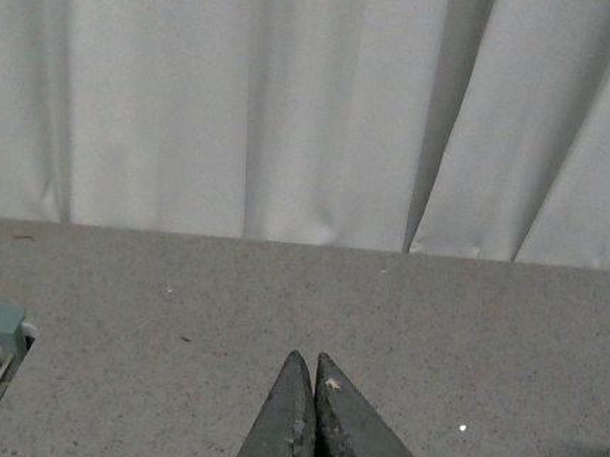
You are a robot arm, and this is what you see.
<question>At what distance from the camera does the point at [144, 227] appear? A rough figure will do. Use a full sentence.</question>
<answer>From the viewpoint of this photo, the point at [144, 227] is 65 centimetres away.</answer>
<question>Please tell me the depth of the point at [449, 19] as seen from the camera. A rough figure will do. Use a full sentence.</question>
<answer>From where the picture was taken, the point at [449, 19] is about 56 centimetres away.</answer>
<question>For this image, determine the depth of the point at [524, 371]. A rough figure will do. Use a full sentence.</question>
<answer>The distance between the lens and the point at [524, 371] is 52 centimetres.</answer>
<question>Is the point at [362, 371] further back in the scene than the point at [531, 72]?</question>
<answer>no</answer>
<question>Is the point at [82, 208] more than 100 centimetres from where the picture was taken?</question>
<answer>no</answer>
<question>Need depth of the point at [496, 291] from the camera. A rough figure will do. Use a full sentence.</question>
<answer>Looking through the camera, the point at [496, 291] is about 63 centimetres away.</answer>
